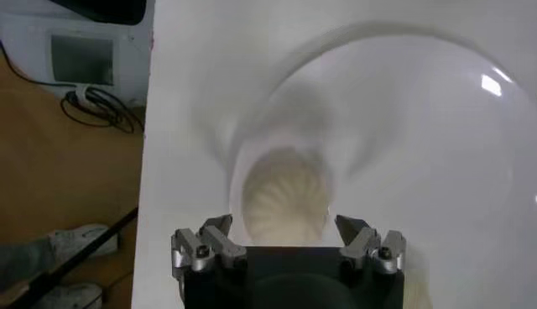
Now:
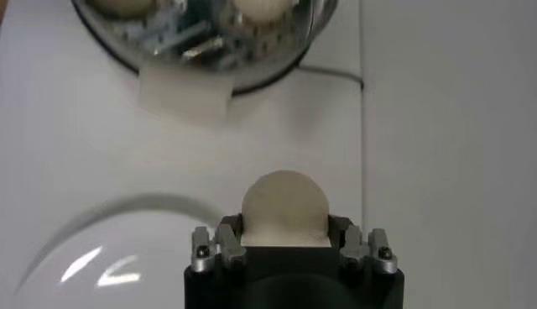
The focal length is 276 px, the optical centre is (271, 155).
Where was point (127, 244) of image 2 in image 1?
[363, 95]
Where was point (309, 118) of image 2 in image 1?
out of view
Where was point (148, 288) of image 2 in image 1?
[387, 160]
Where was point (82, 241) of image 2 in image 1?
[311, 81]
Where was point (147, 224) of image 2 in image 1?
[396, 64]
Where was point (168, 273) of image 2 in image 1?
[414, 142]
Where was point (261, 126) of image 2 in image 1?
out of view
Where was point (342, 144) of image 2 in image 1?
out of view
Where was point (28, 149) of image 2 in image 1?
out of view
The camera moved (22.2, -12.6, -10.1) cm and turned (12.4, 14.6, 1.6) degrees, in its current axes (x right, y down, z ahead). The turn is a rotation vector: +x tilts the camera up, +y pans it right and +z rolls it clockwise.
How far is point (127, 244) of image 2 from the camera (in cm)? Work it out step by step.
In image 1: (363, 95)
Lens distortion: small
With the camera's turn undone = (363, 95) rotated by (-12.4, -14.6, -1.6) degrees = (287, 156)
Parallax in x = 287 − 127 = 160 px
Pixels from centre = 287 − 271 = 16 px
Depth = (focal length × move right − pixels from centre × move ahead) ÷ parallax = (276 × 22.2 − 16 × (-10.1)) ÷ 160 = (6127.2 − (-161.6)) ÷ 160 = 6288.8 ÷ 160 = 39.3 cm
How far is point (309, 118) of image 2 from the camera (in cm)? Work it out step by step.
In image 1: out of view, so can't triangulate
Depth ≈ 50.8 cm
